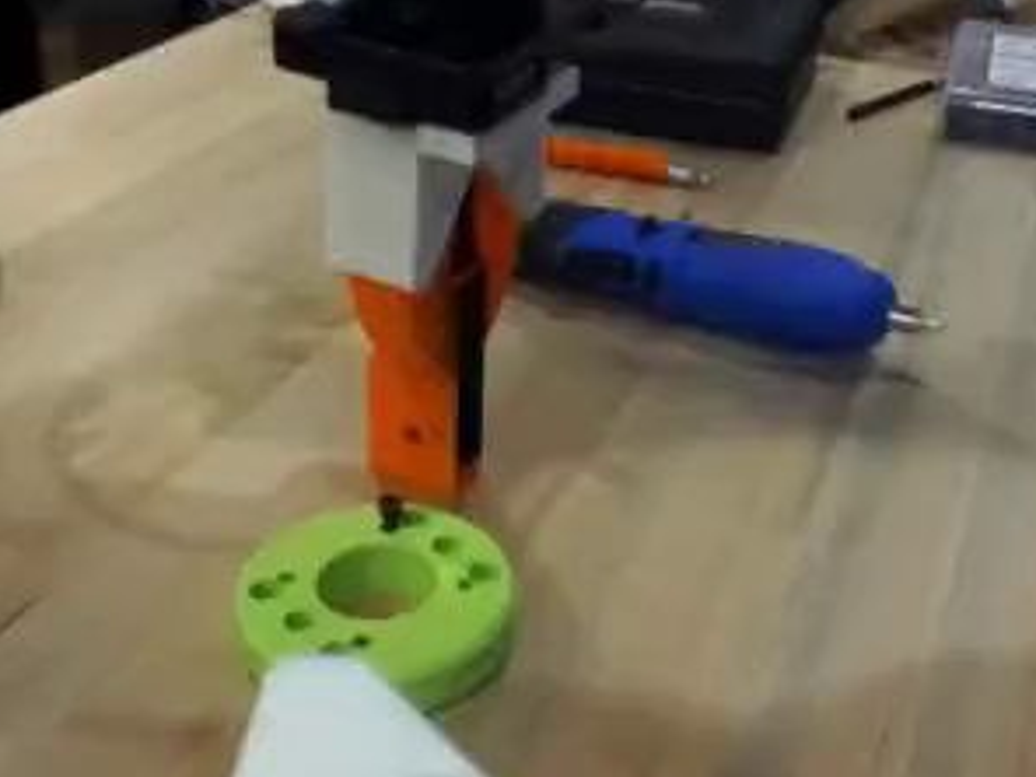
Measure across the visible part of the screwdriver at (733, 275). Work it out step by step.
Physical size ~ 4.5 cm
Opposite edges: (722, 334), (742, 234)
Apparent size = sqrt((742 - 722)**2 + (334 - 234)**2) = 102 px
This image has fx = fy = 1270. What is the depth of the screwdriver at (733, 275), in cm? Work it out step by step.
Depth = focal length * physical size / apparent size = 1270 * 4.5 / 102 = 56.0 cm
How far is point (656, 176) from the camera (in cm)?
72.4
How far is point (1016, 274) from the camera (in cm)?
65.4
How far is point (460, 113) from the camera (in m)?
0.35
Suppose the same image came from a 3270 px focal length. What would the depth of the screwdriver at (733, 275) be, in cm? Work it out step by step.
Depth = focal length * physical size / apparent size = 3270 * 4.5 / 102 = 144.3 cm
